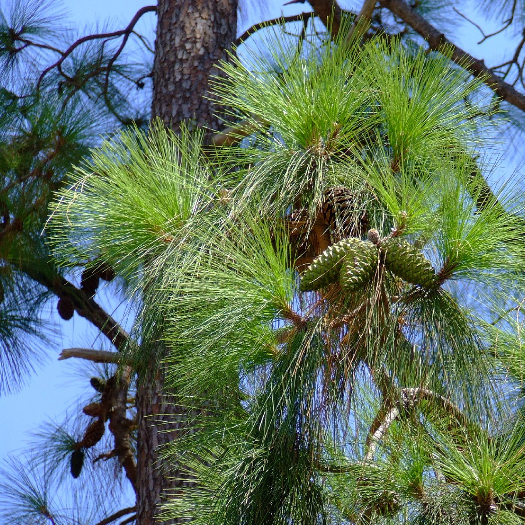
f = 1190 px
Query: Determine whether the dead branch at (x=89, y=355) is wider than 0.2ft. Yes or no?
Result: no
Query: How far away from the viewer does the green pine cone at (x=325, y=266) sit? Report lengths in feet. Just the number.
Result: 5.7
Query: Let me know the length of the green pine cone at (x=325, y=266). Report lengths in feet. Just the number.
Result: 0.3
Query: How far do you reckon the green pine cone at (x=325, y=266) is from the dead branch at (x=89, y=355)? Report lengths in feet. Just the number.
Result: 3.8
